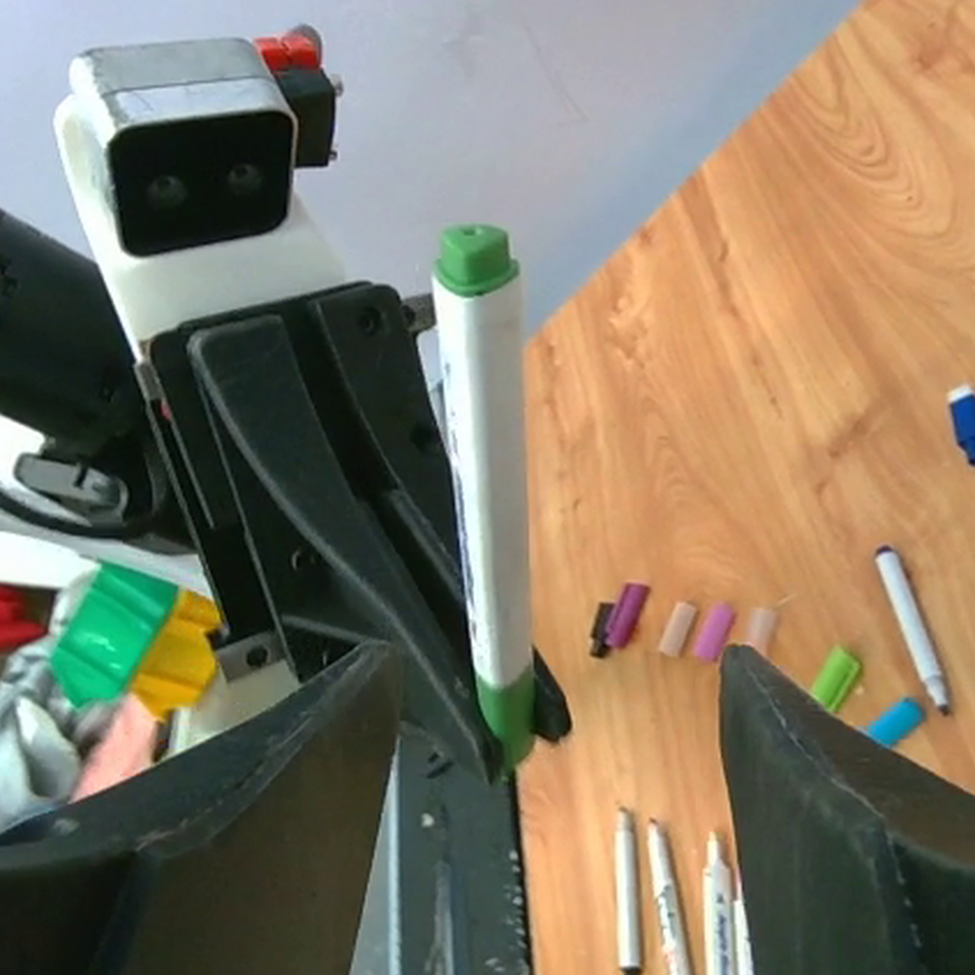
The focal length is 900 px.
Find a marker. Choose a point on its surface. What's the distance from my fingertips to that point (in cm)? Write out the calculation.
Where the fingertips would meet: pixel (557, 667), depth ~ 14.9 cm
Marker: pixel (479, 486), depth ~ 15.2 cm
Forward = object depth - fingertip depth = 15.2 - 14.9 = 0.3 cm
Right of the fingertips ~ -1.3 cm
Down from the fingertips ~ -3.0 cm
Total distance = sqrt(forward**2 + right**2 + down**2) = sqrt(0.3**2 + (-1.3)**2 + (-3.0)**2) = 3.3 cm
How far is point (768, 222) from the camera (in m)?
0.595
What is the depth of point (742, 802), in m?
0.124
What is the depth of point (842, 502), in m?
0.460
